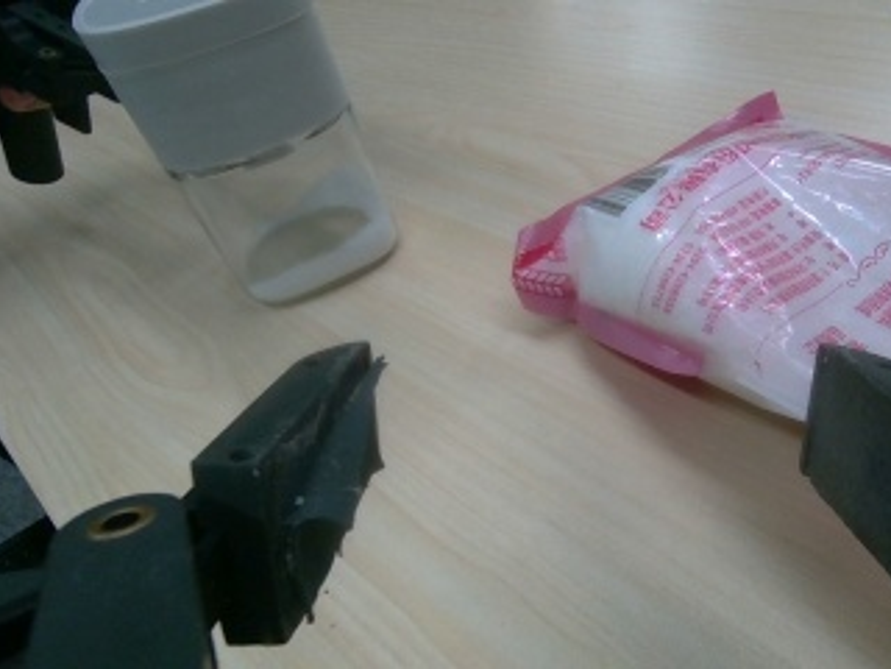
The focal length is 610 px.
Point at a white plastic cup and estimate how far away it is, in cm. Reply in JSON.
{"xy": [215, 65], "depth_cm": 20.6}
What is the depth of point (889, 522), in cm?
7.8
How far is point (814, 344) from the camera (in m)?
0.149
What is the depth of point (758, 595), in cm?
14.9
